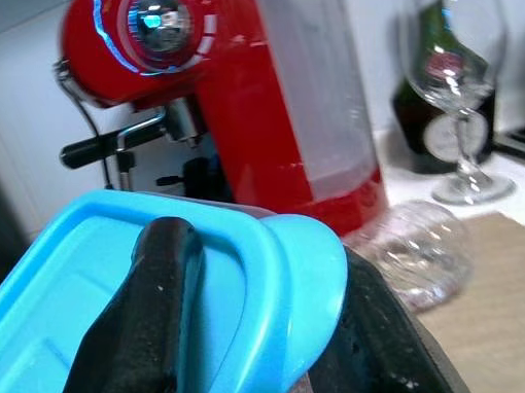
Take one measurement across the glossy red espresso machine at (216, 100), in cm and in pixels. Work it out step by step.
Actual size: about 24.3 cm
Opposite edges: (88, 100), (363, 100)
Apparent size = 363 - 88 = 275 px
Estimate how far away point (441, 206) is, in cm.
39.2
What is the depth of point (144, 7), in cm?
30.6
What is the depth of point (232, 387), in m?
0.064
